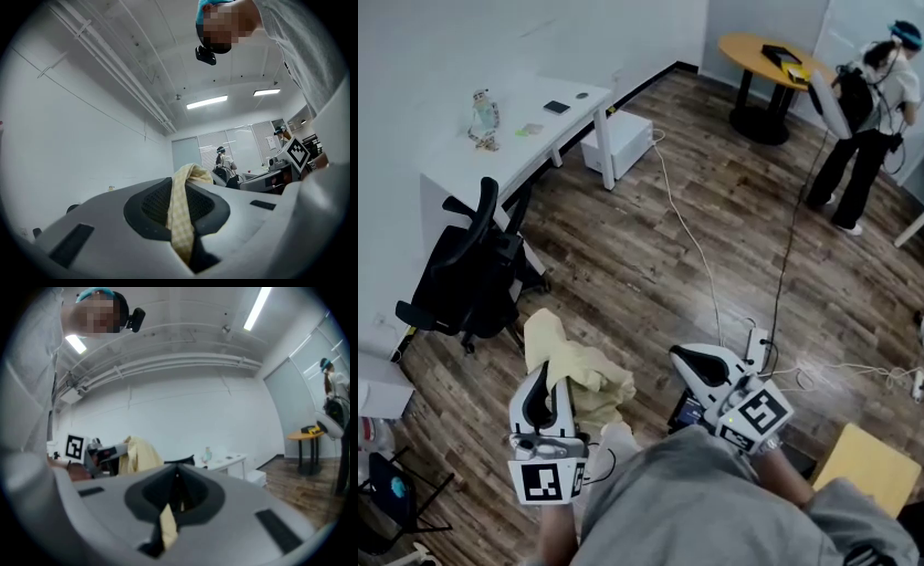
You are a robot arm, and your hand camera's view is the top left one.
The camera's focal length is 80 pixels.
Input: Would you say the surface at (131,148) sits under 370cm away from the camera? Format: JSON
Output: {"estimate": true}
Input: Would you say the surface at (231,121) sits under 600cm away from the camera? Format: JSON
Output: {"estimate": true}
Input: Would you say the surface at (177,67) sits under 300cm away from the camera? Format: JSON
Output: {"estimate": true}
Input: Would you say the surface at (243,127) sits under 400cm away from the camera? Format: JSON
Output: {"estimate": true}
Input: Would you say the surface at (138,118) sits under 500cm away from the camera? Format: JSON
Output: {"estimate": true}
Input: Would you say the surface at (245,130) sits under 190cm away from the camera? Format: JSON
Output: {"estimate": false}
